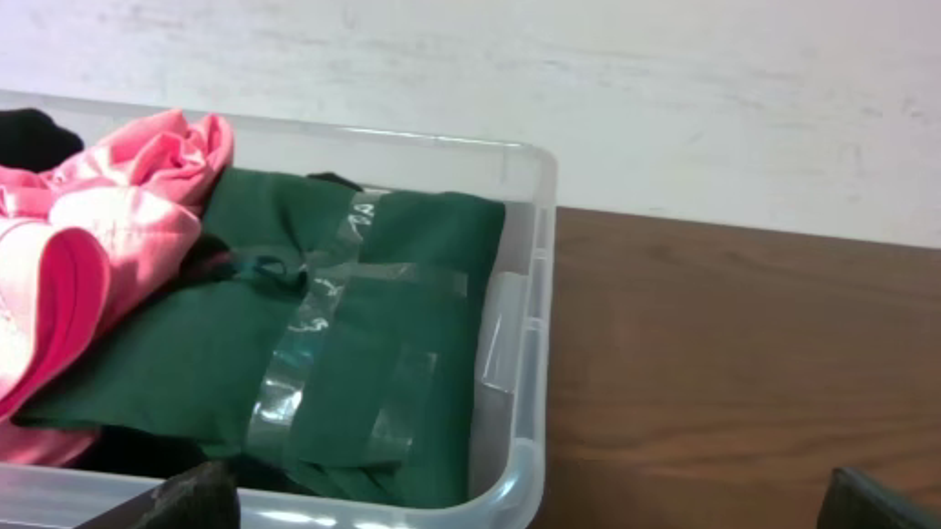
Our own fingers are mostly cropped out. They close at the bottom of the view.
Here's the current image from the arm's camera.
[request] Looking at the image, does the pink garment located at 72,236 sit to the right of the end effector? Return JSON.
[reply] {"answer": false}
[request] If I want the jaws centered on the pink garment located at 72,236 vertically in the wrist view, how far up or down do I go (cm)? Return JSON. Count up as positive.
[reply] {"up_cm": 2.0}
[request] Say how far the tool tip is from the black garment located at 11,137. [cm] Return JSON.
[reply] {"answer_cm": 27.9}
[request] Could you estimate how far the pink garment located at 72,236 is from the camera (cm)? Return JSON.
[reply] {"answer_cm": 16.0}
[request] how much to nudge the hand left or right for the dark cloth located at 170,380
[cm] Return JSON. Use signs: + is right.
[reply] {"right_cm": -10.3}
